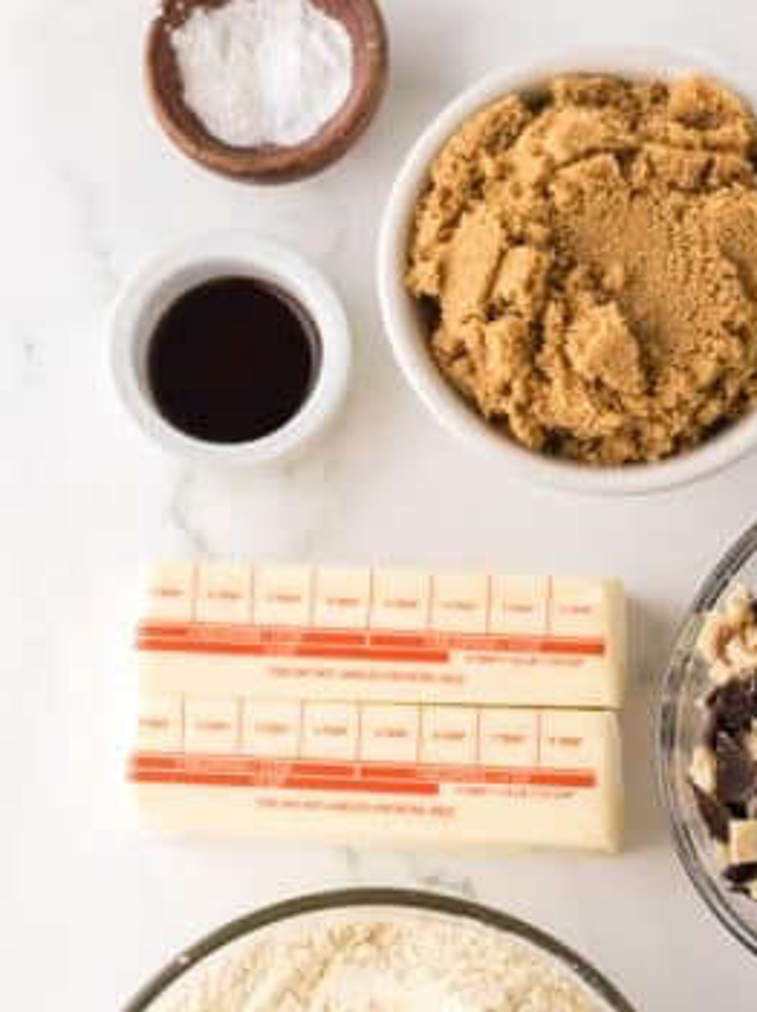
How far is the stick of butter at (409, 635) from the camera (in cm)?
68.9
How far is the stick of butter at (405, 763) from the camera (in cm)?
68.8
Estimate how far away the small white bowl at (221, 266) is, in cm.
69.7
